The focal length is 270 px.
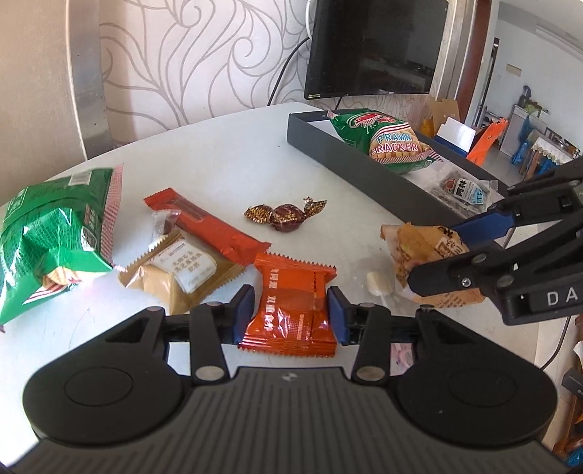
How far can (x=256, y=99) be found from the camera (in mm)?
609

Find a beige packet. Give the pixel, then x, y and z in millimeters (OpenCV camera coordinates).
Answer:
[182, 274], at (-62, 26, 147)

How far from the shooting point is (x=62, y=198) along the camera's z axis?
0.122 meters

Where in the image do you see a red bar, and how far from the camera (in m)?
[208, 226], 0.205 m

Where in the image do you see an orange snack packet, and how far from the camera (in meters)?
[292, 310], 0.141 meters

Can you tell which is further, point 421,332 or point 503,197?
point 503,197

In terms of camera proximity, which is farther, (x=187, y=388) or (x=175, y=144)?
(x=175, y=144)

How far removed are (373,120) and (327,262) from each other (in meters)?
0.185

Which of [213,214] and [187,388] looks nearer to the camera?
[187,388]

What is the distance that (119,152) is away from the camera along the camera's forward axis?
31.8cm

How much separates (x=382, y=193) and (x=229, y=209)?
151mm

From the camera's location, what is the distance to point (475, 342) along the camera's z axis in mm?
64

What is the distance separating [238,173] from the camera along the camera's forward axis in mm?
294

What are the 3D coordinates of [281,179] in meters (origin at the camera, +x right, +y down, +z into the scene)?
(-0.010, -0.053, 0.291)

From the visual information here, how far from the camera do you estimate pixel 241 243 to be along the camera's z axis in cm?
19.6

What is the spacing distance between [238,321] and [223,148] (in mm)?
282

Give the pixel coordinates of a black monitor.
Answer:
[375,47]

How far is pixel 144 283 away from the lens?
14.6 centimetres

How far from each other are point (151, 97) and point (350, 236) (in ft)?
1.492

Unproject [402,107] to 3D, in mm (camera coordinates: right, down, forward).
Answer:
(557, -607, 1182)

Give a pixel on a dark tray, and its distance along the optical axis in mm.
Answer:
(350, 153), 279 mm

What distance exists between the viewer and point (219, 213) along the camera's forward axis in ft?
0.779

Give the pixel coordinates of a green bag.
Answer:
(51,237)
